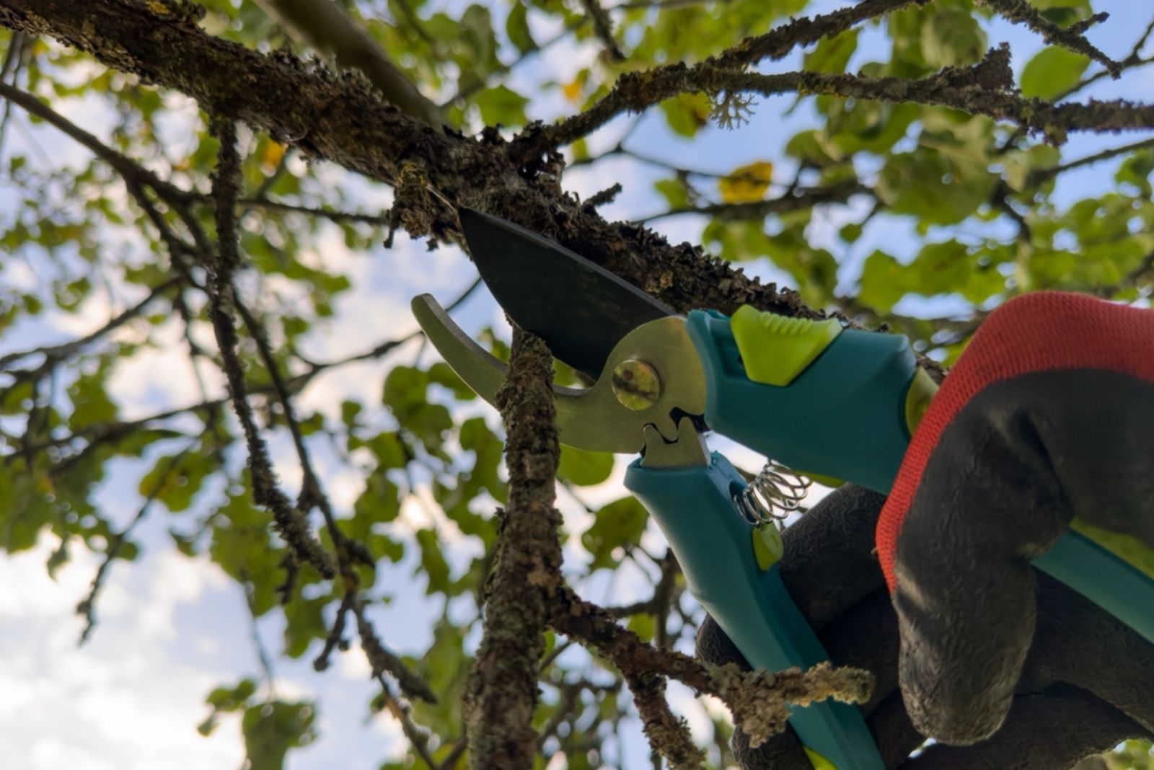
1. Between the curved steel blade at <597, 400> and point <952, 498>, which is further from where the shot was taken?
curved steel blade at <597, 400>
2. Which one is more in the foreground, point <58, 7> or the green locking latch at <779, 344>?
green locking latch at <779, 344>
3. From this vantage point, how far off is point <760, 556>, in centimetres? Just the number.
31.0
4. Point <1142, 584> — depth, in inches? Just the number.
10.1
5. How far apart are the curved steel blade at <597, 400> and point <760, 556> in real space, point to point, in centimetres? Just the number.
6.0
